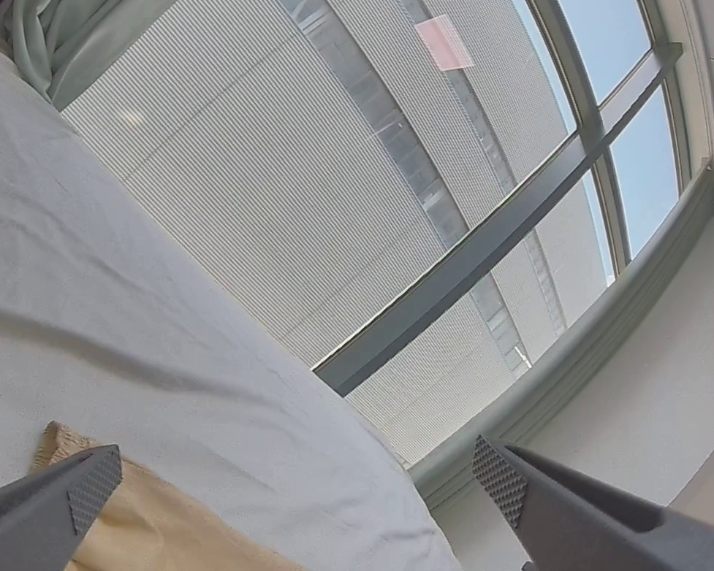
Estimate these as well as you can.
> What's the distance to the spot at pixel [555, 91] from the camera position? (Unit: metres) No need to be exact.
1.46 metres or so.
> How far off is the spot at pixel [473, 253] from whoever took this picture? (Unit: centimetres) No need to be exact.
Close to 148 centimetres.
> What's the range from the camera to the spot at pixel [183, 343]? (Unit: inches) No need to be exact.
22 inches.
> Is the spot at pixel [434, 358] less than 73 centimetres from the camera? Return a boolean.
False
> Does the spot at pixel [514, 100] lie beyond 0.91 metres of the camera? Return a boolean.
True
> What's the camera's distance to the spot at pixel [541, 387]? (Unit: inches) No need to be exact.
That's 69 inches.
